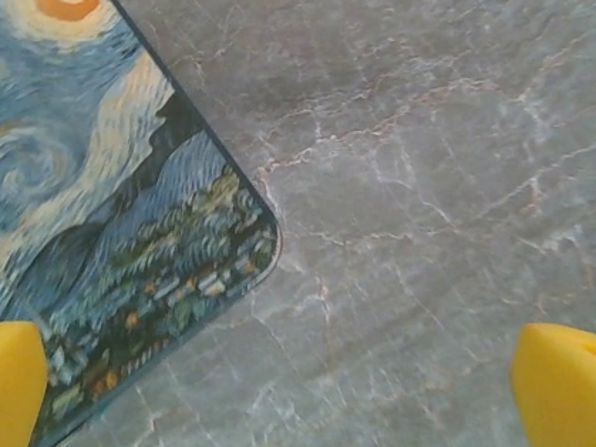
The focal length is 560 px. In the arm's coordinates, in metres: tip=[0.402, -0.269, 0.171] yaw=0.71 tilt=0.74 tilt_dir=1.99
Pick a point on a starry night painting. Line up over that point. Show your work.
Starry night painting: pixel (19, 170)
Where the gripper would land: (216, 323)
Error right in the image ≈ -0.059 m
Error up in the image ≈ 0.044 m
Image right, in the arm's axes = (cos(yaw), sin(yaw)) = (cos(0.71), sin(0.71)) = (0.758, 0.652)
Image up, in the arm's axes = (-sin(yaw), cos(yaw)) = (-0.652, 0.758)
Move = error right × image right + error up × image up = -0.059 × (0.758, 0.652) + 0.044 × (-0.652, 0.758) = (-0.073, -0.005) m
Target = tip + move = (0.402, -0.269) + (-0.073, -0.005) = (0.329, -0.274) m
Distance to move = √((-0.073)² + (-0.005)²) = 0.073 m
Already lined up (within 0.02 m)? 0.073 ≥ 0.02, so no
